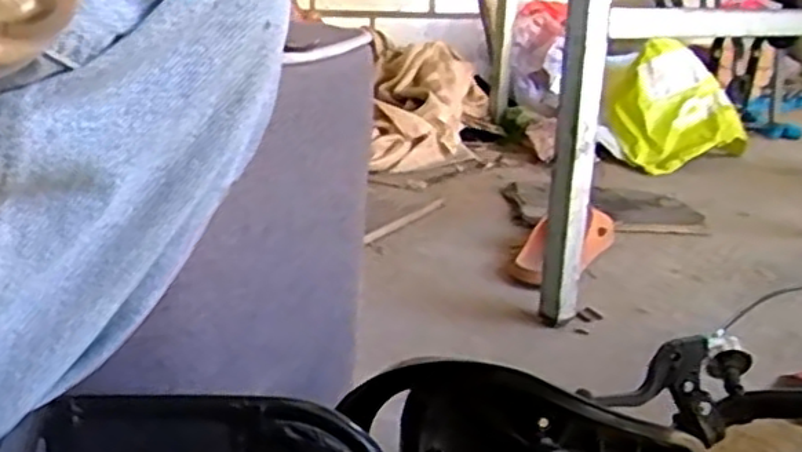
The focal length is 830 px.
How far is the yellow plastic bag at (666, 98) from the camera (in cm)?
151.1
